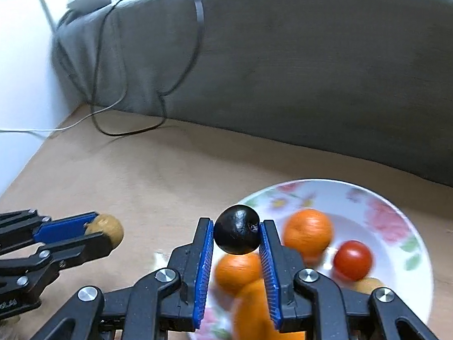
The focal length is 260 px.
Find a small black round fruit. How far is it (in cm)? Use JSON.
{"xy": [237, 229], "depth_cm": 11.1}
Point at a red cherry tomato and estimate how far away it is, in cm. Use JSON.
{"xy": [352, 260], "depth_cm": 15.7}
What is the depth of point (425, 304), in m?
0.114
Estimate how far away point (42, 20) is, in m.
0.340
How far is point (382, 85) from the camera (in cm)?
18.0
